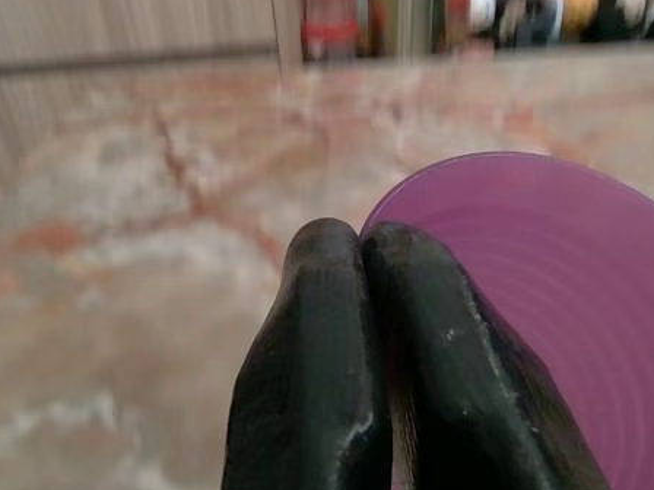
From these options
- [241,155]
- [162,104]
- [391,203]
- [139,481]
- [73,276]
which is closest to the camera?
[391,203]

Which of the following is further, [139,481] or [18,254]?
[18,254]

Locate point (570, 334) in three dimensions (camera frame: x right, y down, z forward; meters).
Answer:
(0.056, 0.020, 0.141)

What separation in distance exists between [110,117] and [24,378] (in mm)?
385

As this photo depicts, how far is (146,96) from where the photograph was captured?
0.69m

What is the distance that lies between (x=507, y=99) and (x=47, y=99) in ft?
2.29

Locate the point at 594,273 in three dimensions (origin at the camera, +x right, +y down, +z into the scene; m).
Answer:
(0.062, 0.006, 0.140)

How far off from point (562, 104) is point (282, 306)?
0.59 m

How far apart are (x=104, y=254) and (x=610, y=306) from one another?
1.194 feet

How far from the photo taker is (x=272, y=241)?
1.390 ft

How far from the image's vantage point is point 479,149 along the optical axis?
1.708 ft

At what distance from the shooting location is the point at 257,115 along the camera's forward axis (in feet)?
2.01

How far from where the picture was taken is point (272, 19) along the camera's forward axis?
822 mm

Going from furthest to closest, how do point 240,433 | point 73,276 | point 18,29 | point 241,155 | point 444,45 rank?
point 444,45 > point 18,29 > point 241,155 > point 73,276 > point 240,433

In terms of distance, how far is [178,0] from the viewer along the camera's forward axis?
0.81 metres

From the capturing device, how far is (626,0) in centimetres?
122.0

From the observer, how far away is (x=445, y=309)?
0.231ft

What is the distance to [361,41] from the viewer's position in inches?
42.73

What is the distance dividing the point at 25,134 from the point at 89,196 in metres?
0.55

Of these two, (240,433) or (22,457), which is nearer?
(240,433)

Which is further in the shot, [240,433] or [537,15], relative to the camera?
[537,15]

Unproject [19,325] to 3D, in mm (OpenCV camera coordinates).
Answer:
(-194, 51, 366)

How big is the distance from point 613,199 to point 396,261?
78 millimetres
